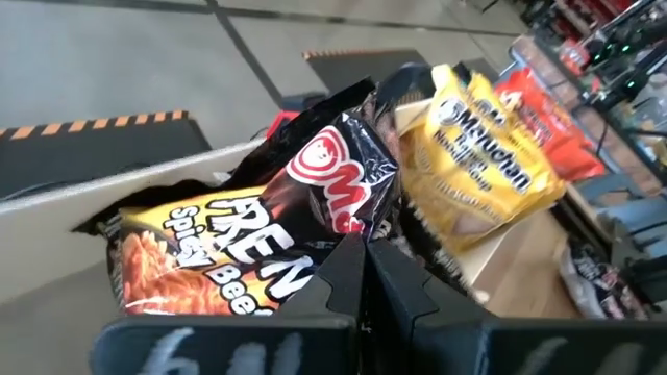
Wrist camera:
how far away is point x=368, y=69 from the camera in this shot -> 225.8 cm.
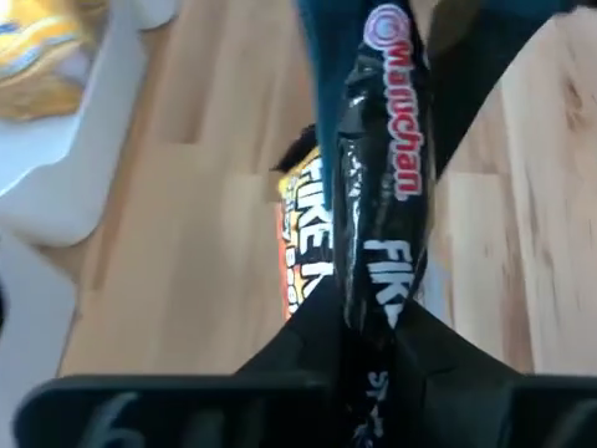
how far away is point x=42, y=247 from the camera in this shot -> 27.5 cm.
